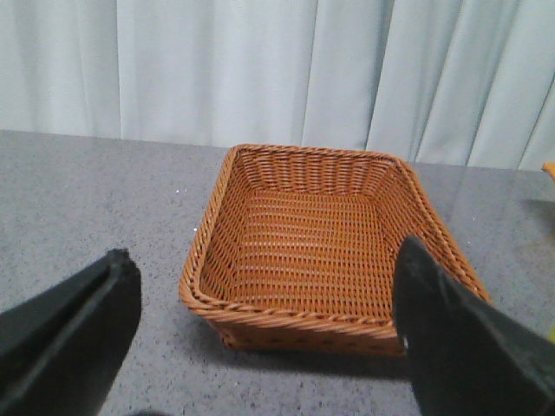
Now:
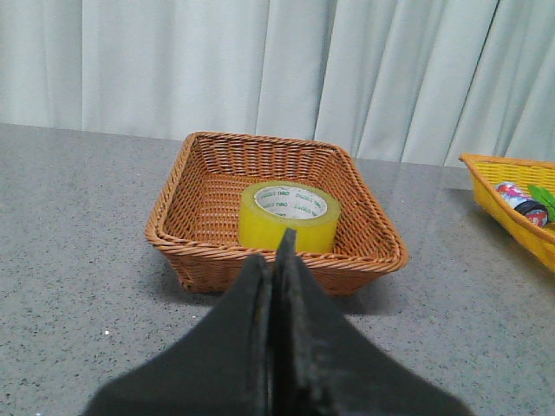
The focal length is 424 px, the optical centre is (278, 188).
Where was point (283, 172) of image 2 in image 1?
[334, 186]
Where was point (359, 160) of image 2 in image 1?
[419, 165]
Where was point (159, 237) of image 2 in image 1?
[194, 297]
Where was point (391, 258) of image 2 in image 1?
hidden
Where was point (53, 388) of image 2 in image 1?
out of view
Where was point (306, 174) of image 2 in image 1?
[360, 189]
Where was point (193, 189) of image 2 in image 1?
[235, 214]
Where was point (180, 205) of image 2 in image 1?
[220, 240]
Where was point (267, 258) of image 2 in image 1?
[320, 327]
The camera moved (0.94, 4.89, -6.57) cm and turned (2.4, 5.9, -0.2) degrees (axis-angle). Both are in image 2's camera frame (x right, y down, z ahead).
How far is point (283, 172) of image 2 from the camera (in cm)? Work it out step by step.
In image 1: (334, 186)
Lens distortion: small
Without the rotation = (334, 186) rotated by (-2.4, -5.9, 0.2) degrees = (290, 204)
Disparity in y = 204 - 172 = 32 px
Pixels from centre = 204 - 188 = 16 px
Depth = (focal length * move down - pixels from centre * move ahead) / disparity = (424 * 4.89 - 16 * (-6.57)) / 32 = (2073.36 - (-105.12)) / 32 = 2178.48 / 32 = 68.1 cm
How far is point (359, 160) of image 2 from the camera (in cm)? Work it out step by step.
In image 1: (419, 165)
Lens distortion: small
Without the rotation = (419, 165) rotated by (-2.4, -5.9, 0.2) degrees = (372, 184)
Disparity in y = 184 - 160 = 24 px
Pixels from centre = 184 - 188 = -4 px
Depth = (focal length * move down - pixels from centre * move ahead) / disparity = (424 * 4.89 - (-4) * (-6.57)) / 24 = (2073.36 - 26.28) / 24 = 2047.08 / 24 = 85.3 cm
